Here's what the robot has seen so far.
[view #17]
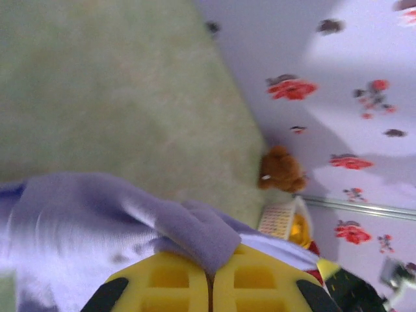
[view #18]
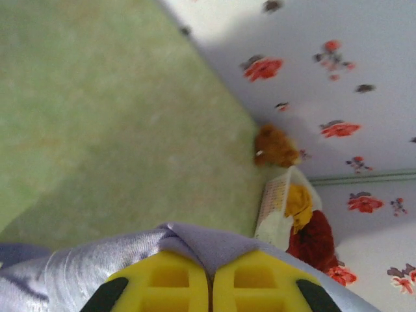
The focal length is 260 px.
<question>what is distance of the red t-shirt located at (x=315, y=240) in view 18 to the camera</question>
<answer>77.7 cm</answer>
